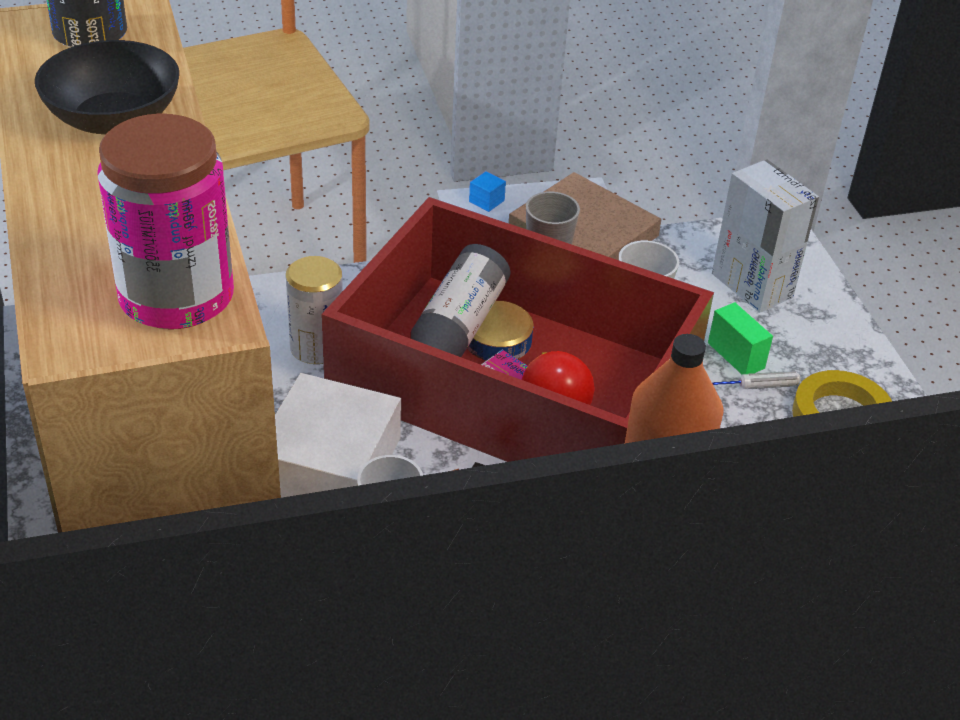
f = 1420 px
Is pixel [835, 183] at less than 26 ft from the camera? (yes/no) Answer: yes
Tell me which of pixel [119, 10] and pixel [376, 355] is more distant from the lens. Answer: pixel [376, 355]
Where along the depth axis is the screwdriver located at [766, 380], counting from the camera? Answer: approx. 5.6 ft
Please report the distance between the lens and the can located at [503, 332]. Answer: approx. 5.6 ft
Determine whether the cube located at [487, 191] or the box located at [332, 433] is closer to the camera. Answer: the box
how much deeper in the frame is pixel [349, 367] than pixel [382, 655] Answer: approx. 1.6 ft
